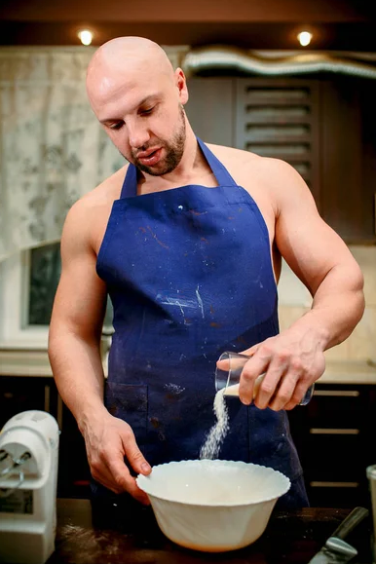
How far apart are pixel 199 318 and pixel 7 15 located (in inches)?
102

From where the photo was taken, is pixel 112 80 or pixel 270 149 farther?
pixel 270 149

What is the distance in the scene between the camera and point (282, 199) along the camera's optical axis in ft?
5.23

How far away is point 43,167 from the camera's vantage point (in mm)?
3589

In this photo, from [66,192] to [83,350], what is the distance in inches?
86.2

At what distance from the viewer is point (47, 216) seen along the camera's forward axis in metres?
3.58

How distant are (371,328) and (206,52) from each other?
1.83m

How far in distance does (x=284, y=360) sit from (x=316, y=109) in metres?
2.64

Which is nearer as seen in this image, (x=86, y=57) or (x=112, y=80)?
(x=112, y=80)

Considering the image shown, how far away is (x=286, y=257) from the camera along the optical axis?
158 cm

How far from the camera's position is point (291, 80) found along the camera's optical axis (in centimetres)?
336

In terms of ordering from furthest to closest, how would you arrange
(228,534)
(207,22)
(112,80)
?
(207,22), (112,80), (228,534)

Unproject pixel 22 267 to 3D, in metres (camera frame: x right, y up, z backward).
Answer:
(-1.03, 0.09, -3.82)

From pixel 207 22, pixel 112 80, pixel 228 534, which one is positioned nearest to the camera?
pixel 228 534

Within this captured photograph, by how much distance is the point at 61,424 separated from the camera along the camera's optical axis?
9.75 ft

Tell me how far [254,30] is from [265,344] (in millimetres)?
2765

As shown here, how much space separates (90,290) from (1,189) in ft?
7.25

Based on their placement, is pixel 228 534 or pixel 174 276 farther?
pixel 174 276

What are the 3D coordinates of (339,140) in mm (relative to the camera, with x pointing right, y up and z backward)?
(833, 777, -3363)

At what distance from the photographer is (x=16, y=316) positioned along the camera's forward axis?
3786 millimetres

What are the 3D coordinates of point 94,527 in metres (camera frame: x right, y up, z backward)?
(-0.16, -0.43, -1.06)

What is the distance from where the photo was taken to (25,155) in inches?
141

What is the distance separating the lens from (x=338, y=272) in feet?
4.62
